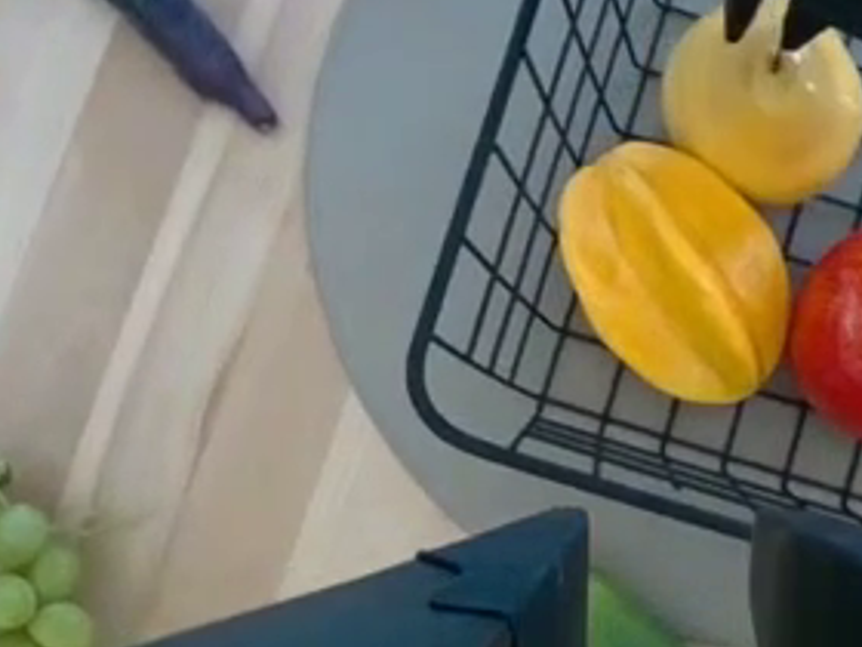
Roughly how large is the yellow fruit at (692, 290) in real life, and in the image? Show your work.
Physical size ≈ 10.0 cm
Opposite edges: (576, 174), (772, 370)
Size in the image = √((772 - 576)² + (370 - 174)²) = 277 px
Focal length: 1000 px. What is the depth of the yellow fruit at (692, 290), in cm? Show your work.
Depth = focal length · physical size / size in the image = 1000 · 10.0 / 277 = 36.1 cm
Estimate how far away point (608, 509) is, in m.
0.401
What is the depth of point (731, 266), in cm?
35.0
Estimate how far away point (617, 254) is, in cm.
35.2
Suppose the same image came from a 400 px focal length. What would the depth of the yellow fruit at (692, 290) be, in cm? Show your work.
Depth = focal length · physical size / size in the image = 400 · 10.0 / 277 = 14.4 cm
